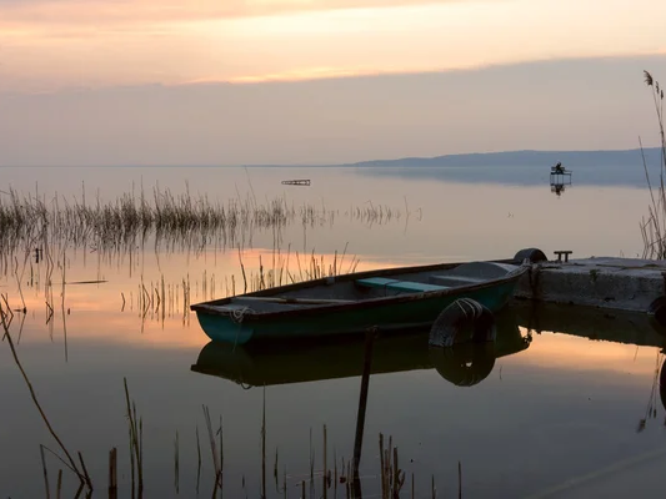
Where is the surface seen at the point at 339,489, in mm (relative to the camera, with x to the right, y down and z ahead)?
(34, 1302, 4844)

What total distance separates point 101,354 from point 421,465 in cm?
405

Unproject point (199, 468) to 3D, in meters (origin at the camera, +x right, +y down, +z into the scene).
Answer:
(-0.78, 1.27, 5.18)

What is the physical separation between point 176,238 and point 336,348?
10878mm

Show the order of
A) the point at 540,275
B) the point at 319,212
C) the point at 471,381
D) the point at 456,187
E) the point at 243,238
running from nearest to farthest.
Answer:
1. the point at 471,381
2. the point at 540,275
3. the point at 243,238
4. the point at 319,212
5. the point at 456,187

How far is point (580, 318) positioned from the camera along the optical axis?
10249mm

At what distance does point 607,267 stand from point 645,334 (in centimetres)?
158

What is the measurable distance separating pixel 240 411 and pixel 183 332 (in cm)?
280

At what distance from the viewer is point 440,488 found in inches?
195

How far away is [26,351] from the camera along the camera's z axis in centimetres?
839

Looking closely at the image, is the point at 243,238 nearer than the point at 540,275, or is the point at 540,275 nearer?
the point at 540,275

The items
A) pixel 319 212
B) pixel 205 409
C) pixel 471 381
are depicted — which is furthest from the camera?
pixel 319 212

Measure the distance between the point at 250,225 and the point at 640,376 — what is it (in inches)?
582

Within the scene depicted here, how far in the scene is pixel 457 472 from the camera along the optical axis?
205 inches

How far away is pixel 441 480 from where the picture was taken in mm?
5069

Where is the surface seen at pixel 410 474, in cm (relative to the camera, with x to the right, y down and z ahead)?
(44, 130, 515)

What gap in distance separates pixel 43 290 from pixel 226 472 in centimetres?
752

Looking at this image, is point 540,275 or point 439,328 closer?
point 439,328

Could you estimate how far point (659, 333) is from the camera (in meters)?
9.43

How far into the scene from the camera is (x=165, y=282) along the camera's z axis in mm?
13209

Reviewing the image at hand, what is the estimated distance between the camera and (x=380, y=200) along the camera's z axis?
1536 inches

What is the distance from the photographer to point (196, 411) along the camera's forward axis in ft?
21.3
